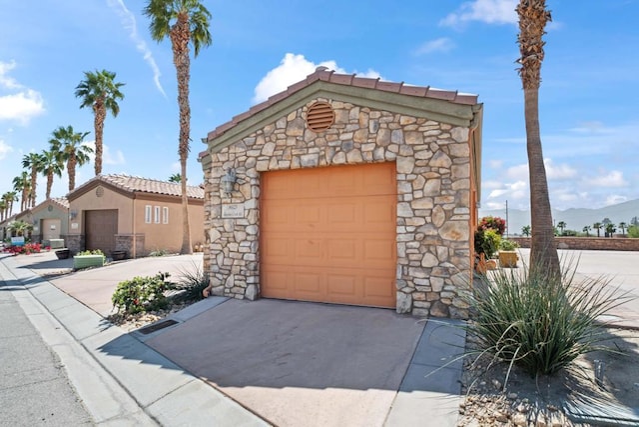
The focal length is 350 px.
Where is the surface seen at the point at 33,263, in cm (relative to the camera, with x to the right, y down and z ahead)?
(-1499, 262, 1831)

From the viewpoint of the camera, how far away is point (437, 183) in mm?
6184

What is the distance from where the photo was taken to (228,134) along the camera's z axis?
8117 mm

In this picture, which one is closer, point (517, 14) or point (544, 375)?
point (544, 375)

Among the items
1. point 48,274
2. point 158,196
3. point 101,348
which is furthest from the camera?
point 158,196

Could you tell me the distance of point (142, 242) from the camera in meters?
18.2

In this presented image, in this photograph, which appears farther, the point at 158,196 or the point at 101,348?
the point at 158,196

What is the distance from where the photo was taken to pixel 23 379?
15.7 ft

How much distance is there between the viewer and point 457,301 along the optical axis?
597 centimetres

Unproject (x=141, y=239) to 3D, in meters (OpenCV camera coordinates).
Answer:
(-9.24, 1.35, 18.12)

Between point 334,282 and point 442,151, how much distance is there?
325 centimetres

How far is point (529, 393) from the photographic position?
11.9ft

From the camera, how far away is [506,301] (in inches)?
166

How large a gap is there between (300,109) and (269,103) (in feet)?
2.42

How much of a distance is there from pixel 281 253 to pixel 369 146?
2.98 meters

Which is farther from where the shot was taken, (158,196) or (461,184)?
(158,196)

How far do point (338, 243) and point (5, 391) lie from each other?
17.6ft

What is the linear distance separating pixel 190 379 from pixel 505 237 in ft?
63.5

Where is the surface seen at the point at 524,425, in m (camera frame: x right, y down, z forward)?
(1.88, 1.94, 3.21)

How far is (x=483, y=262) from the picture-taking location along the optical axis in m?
8.10

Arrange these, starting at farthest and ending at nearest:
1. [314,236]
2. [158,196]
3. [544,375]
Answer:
[158,196] > [314,236] > [544,375]

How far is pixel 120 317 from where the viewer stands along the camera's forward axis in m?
7.35

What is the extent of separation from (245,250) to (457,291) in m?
4.43
